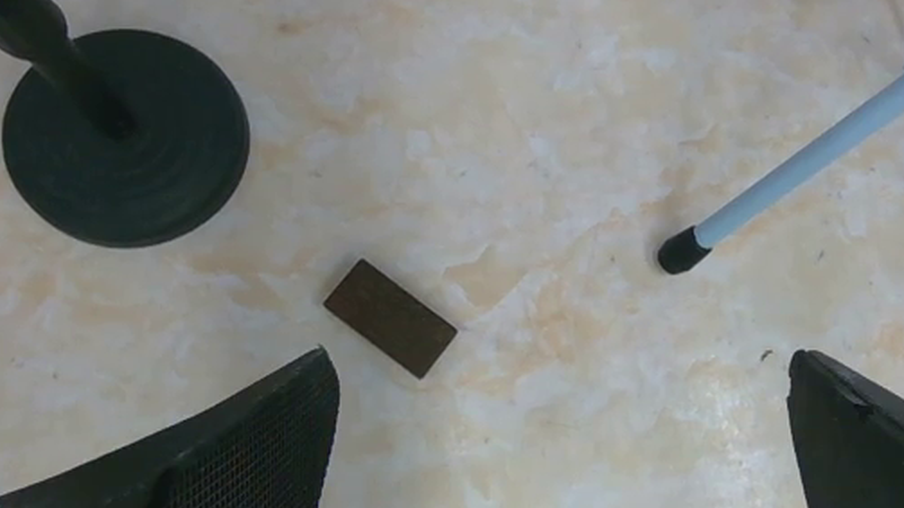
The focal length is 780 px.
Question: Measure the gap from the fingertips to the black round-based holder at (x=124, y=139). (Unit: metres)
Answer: approx 0.312m

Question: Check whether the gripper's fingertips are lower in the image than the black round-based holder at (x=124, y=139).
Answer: Yes.

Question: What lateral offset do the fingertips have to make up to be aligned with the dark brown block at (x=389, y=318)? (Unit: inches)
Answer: Roughly 3.3in to the left for the dark brown block at (x=389, y=318).

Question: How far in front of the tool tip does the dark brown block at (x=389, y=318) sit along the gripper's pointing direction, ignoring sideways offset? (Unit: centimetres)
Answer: About 14.4cm.

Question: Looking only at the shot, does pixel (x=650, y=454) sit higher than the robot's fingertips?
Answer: No.

